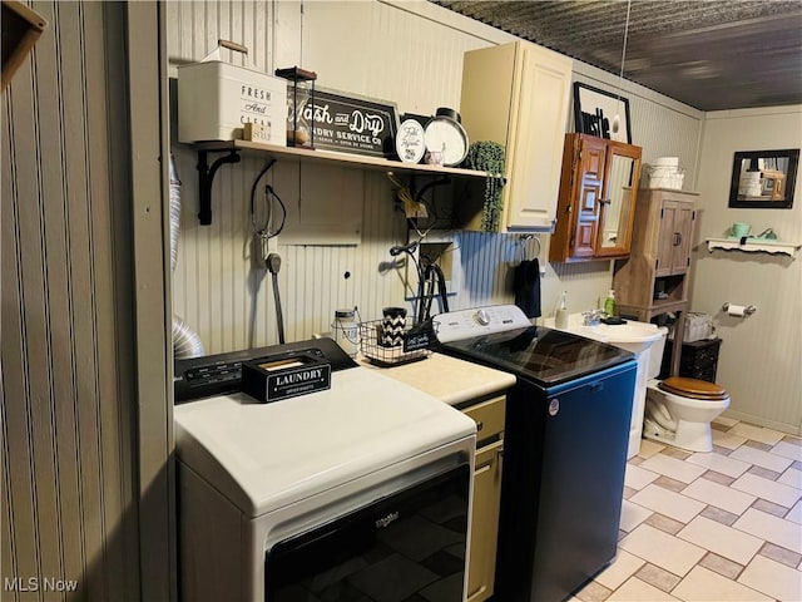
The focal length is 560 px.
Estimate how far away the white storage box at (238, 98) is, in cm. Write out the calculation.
Edges: (177, 103), (287, 103)
True size ≈ 32.5 cm
Apparent size = 287 − 177 = 110 px
Distance = focal length × true size ÷ apparent size = 560 × 32.5 ÷ 110 = 165.5 cm
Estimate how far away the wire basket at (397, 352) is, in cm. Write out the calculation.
Edges: (361, 322), (421, 360)
True size ≈ 28.2 cm
Apparent size = √((421 − 361)² + (360 − 322)²) = 71 px
Distance = focal length × true size ÷ apparent size = 560 × 28.2 ÷ 71 = 222.4 cm
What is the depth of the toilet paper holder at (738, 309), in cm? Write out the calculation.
Edges: (720, 308), (755, 312)
True size ≈ 28.6 cm
Apparent size = √((755 − 720)² + (312 − 308)²) = 35 px
Distance = focal length × true size ÷ apparent size = 560 × 28.6 ÷ 35 = 457.6 cm
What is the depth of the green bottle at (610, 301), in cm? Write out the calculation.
Edges: (612, 289), (608, 316)
True size ≈ 19.4 cm
Apparent size = √((612 − 608)² + (316 − 289)²) = 27 px
Distance = focal length × true size ÷ apparent size = 560 × 19.4 ÷ 27 = 402.4 cm
